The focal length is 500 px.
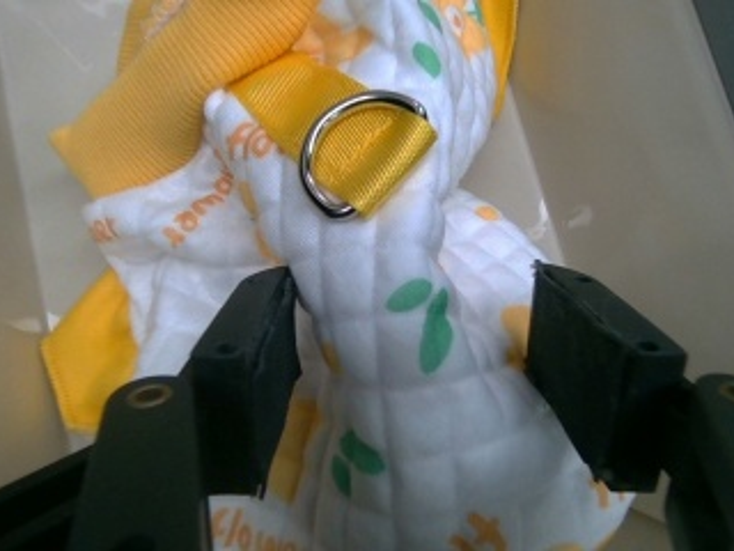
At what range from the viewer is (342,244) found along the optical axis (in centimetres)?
8.4

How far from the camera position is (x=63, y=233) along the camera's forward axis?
0.157 m

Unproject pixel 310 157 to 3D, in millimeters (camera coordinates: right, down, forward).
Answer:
(-10, -21, 87)

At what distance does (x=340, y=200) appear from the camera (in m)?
0.084

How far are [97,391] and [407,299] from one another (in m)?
0.107

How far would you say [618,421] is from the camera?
6.6cm

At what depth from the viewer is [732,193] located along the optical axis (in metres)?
0.115

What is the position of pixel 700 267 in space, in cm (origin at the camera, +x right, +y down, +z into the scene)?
(8.6, -0.2, 12.8)

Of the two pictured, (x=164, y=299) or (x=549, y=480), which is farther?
(x=164, y=299)

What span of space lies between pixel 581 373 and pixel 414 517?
0.116ft

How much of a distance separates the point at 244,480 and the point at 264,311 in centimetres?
2.5

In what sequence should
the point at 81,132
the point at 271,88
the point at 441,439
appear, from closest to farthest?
the point at 441,439
the point at 271,88
the point at 81,132

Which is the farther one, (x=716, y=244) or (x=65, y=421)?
(x=65, y=421)

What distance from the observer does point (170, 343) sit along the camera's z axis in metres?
0.108

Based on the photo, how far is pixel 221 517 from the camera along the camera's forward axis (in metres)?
0.106

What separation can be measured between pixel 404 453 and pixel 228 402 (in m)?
0.030

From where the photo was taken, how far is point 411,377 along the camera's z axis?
0.255ft
